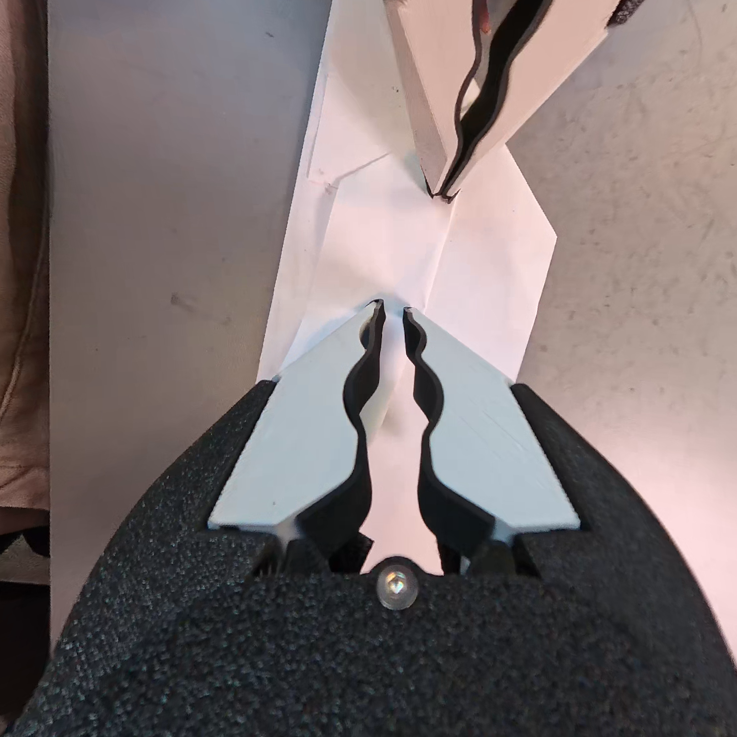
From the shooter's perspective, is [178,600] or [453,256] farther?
[453,256]

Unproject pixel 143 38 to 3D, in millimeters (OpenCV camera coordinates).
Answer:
(-82, -123, 137)

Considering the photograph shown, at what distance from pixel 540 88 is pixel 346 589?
0.133 meters

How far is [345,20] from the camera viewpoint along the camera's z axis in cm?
13.4

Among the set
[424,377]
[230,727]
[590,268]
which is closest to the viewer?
[230,727]

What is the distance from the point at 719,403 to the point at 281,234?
0.207m

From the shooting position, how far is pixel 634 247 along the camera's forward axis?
145mm

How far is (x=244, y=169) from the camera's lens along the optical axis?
145mm

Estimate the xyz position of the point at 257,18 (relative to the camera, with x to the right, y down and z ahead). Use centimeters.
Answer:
(-4.0, -13.1, 13.5)

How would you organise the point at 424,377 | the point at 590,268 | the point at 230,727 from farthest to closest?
1. the point at 590,268
2. the point at 424,377
3. the point at 230,727

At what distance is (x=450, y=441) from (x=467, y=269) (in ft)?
0.307

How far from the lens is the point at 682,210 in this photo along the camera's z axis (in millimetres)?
141

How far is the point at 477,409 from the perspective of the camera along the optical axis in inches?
3.42

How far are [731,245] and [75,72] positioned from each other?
0.270 metres

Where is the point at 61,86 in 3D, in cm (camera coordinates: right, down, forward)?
(-11.3, -10.6, 14.1)

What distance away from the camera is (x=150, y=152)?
0.476 ft

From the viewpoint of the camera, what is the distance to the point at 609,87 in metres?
0.134

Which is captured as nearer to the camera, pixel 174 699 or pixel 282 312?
pixel 174 699

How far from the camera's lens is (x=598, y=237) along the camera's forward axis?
145 mm

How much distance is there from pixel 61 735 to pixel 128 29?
0.646 ft

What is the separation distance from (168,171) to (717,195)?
8.82 inches

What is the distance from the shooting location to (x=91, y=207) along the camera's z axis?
0.150 metres
